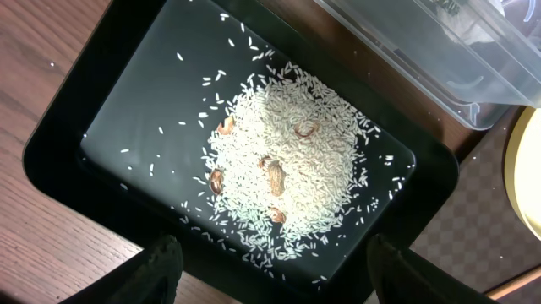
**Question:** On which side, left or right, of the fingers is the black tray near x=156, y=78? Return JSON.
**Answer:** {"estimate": "left"}

